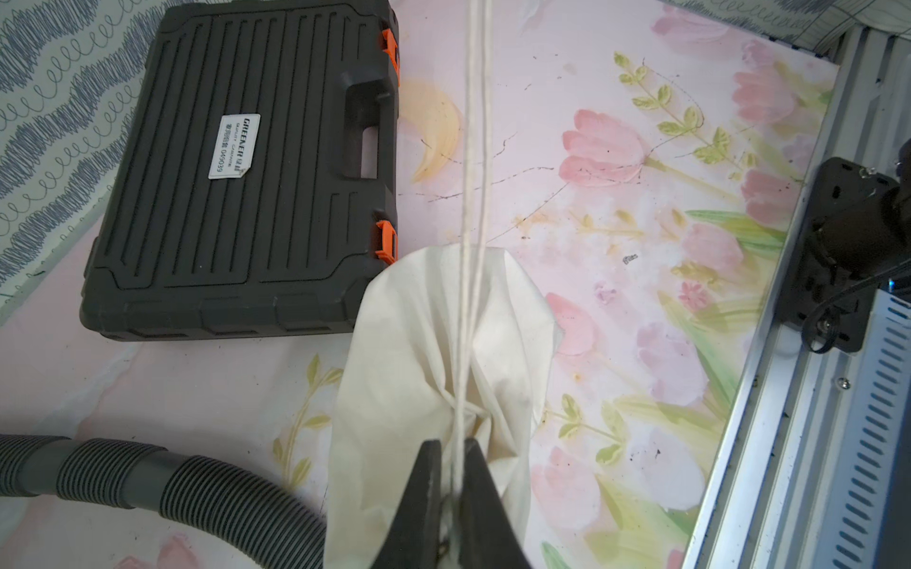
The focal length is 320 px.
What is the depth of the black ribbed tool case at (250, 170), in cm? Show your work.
True size ≈ 26.8 cm
Edge pixels: (118, 170), (394, 170)
Size in pixels = 394 - 118 = 276 px
Distance from the camera = focal length * true size / size in pixels = 320 * 26.8 / 276 = 31.1 cm
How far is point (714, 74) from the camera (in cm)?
40.9
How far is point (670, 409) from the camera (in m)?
0.306
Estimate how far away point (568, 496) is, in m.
0.290
